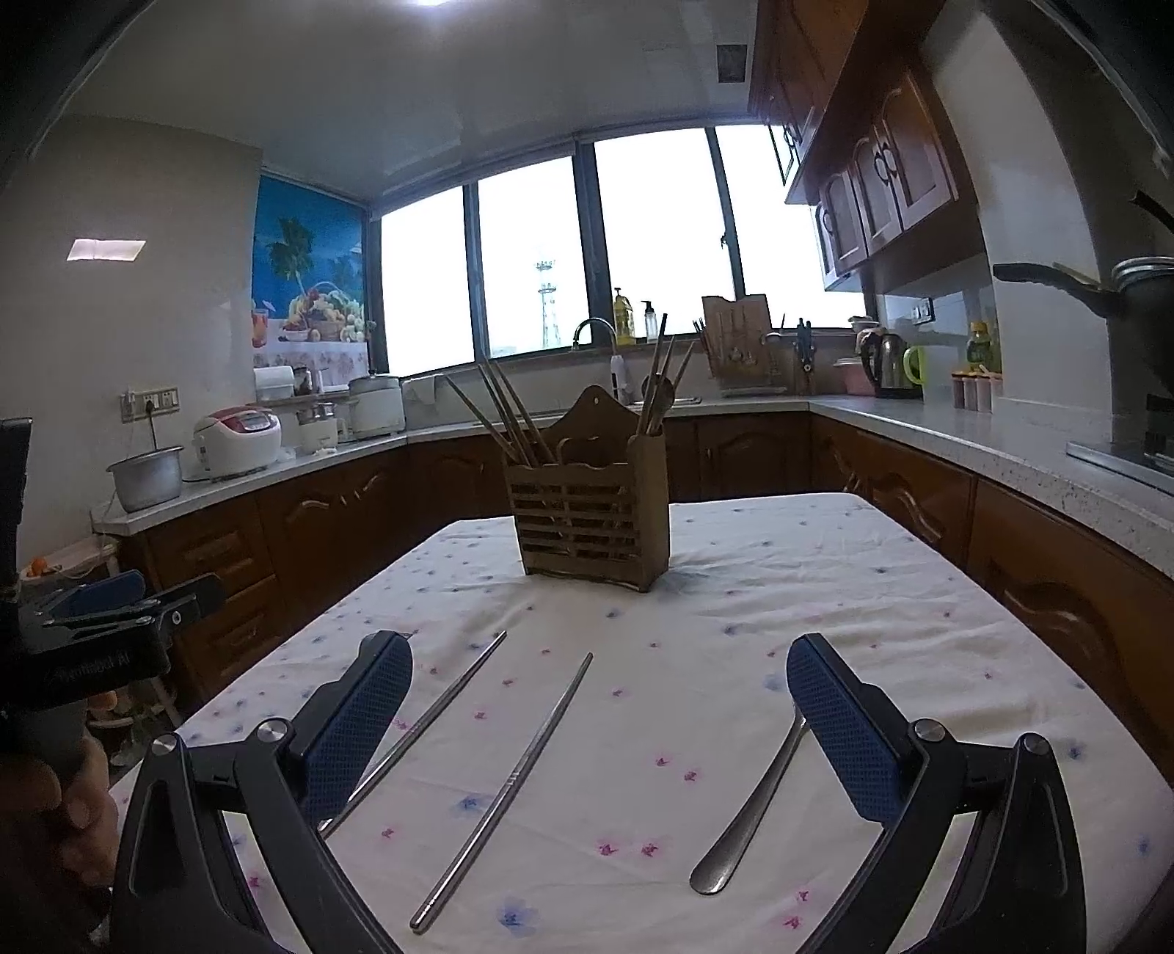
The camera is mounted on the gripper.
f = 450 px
will need to grip the brownish container @ x=588, y=514, how wide is it
[a] 14.2 cm
[b] 3.1 cm
[c] 6.7 cm
[d] 1.5 cm
=> a
Please tell me the depth of the brownish container @ x=588, y=514 as seen from the camera.
[a] 37.4 cm
[b] 68.3 cm
=> a
Report the depth value at the metal spoon @ x=715, y=869.
[a] 18.2 cm
[b] 27.5 cm
[c] 12.1 cm
=> c
